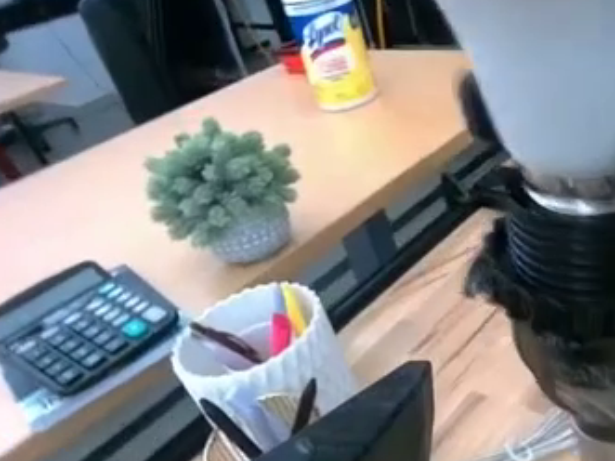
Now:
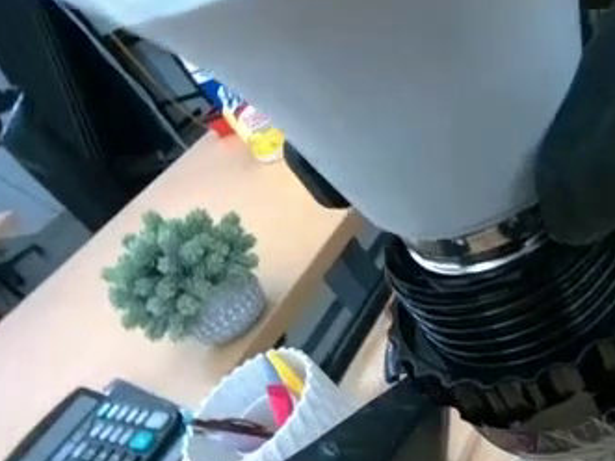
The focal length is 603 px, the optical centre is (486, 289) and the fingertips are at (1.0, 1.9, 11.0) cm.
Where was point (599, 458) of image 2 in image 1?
out of view
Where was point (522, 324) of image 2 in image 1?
[596, 267]
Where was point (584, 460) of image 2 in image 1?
[606, 406]
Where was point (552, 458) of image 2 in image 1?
[579, 394]
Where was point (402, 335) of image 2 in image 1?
[494, 254]
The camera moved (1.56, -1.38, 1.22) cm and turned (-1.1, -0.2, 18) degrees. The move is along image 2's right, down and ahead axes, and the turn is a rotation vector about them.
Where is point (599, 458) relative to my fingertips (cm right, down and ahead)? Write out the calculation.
In image 1: out of view, so can't triangulate
Depth ≈ 9.2 cm
Right of the camera = (x - centre x) × depth / focal length = (599 - 486) × 9.2 / 603 = 1.7 cm
Down from the camera = (y - centre y) × depth / focal length = (458 - 289) × 9.2 / 603 = 2.6 cm
Offset = (right, down, depth) - fingertips = (1.7, 2.6, 9.2) - (1.0, 1.9, 11.0) = (0.7, 0.7, -1.8) cm
Between the fingers? yes
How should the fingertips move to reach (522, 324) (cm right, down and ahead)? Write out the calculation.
In image 1: (596, 267)
Lens distortion: small
Without the rotation = (596, 267) rotated by (1.1, 0.2, -18) degrees = (584, 222)
Disparity in y = 222 - 324 = -102 px
Pixels from centre = 222 - 289 = -67 px
Depth = (focal length × move down - pixels from centre × move ahead) / disparity = (603 × (-1.38) - (-67) × 1.22) / (-102) = (-832.14 - (-81.74)) / (-102) = -750.4 / (-102) = 7.4 cm
Right of the camera = (x - centre x) × depth / focal length = (522 - 486) × 7.4 / 603 = 0.4 cm
Down from the camera = (y - centre y) × depth / focal length = (324 - 289) × 7.4 / 603 = 0.4 cm
Offset = (right, down, depth) - fingertips = (0.4, 0.4, 7.4) - (1.0, 1.9, 11.0) = (-0.6, -1.5, -3.6) cm
Between the fingers? no
